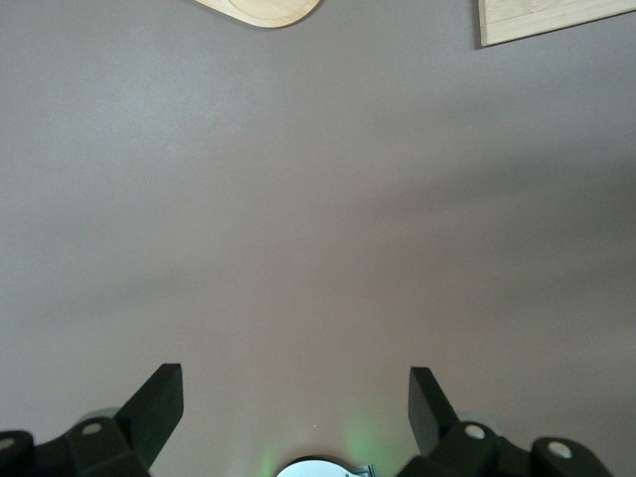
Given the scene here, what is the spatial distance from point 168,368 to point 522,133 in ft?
1.533

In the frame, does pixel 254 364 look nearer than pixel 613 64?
No

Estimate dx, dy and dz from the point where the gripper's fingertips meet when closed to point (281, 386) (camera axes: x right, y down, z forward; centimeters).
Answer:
(-5.0, 15.7, 42.3)

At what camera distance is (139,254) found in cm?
51.2

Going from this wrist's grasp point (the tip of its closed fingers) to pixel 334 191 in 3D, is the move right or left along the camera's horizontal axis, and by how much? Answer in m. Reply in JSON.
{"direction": "right", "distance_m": 0.027}

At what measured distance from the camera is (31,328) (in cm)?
55.1

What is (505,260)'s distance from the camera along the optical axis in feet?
1.685

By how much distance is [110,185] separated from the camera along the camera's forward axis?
479 millimetres

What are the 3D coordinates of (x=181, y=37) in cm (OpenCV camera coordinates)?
(-15.5, -22.8, 42.3)

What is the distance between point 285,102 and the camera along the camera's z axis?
446 millimetres

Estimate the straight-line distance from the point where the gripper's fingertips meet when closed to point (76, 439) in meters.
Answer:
0.084

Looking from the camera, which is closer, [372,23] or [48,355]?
[372,23]

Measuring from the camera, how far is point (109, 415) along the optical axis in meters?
0.116

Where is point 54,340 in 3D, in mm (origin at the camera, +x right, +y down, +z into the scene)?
(-390, 143, 558)

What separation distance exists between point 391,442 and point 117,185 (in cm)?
56.3

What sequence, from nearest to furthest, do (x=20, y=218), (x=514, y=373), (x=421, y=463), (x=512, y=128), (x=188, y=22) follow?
(x=421, y=463), (x=188, y=22), (x=512, y=128), (x=20, y=218), (x=514, y=373)

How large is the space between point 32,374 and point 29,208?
0.876 feet

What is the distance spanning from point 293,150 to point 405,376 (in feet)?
1.212

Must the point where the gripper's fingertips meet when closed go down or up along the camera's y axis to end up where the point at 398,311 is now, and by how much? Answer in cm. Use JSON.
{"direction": "down", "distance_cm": 3.4}

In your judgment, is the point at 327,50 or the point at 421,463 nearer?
the point at 421,463

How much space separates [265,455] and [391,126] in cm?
55.3

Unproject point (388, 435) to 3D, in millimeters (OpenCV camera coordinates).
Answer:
(109, 313, 621)

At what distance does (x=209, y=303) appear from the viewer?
53.7cm

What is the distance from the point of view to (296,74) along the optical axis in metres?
0.436

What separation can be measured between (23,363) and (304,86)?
57.3 centimetres

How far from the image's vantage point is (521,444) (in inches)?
24.58

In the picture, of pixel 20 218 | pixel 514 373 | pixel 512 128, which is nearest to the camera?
pixel 512 128
